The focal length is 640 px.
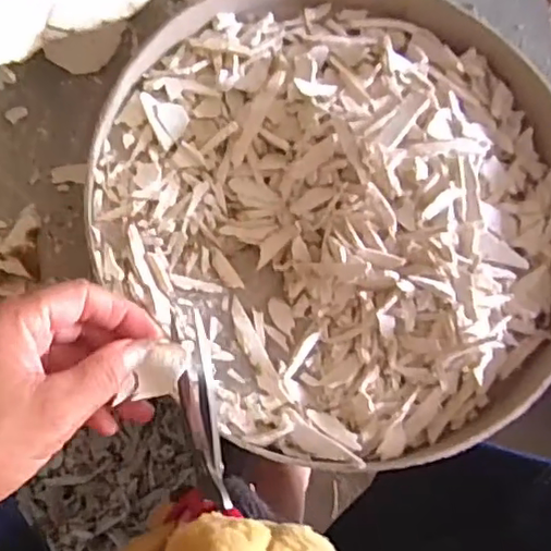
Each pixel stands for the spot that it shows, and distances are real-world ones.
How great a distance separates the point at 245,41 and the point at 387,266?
0.572 ft

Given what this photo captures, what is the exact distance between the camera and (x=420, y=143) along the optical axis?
1.336 feet

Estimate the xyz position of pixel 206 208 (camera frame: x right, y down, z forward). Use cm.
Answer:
(-4.4, -4.2, 40.0)

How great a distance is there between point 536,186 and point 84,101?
0.985ft

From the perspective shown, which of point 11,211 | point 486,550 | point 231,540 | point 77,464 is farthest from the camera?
point 77,464

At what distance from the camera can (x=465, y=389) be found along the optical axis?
1.323ft

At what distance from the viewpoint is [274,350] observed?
0.393 metres

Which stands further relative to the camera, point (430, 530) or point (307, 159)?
point (430, 530)

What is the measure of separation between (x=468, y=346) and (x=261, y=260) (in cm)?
13.0

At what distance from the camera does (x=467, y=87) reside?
43.8 cm

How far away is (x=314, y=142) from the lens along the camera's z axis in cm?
39.6

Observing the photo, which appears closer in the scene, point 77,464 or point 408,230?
point 408,230

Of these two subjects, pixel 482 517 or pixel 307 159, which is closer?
pixel 307 159

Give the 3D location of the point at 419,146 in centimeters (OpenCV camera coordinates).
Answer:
(8.5, -7.7, 40.4)

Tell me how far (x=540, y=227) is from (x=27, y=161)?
0.329 m

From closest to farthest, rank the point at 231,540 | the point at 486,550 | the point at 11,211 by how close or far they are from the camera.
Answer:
1. the point at 231,540
2. the point at 11,211
3. the point at 486,550

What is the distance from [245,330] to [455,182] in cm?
15.5

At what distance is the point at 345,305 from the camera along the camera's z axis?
38.8 cm

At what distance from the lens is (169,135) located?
403mm

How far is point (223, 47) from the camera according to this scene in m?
0.418

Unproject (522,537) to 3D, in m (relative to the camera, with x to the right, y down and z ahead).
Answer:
(0.152, 0.163, 0.416)

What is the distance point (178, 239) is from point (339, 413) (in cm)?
14.4

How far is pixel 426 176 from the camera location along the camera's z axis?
406mm
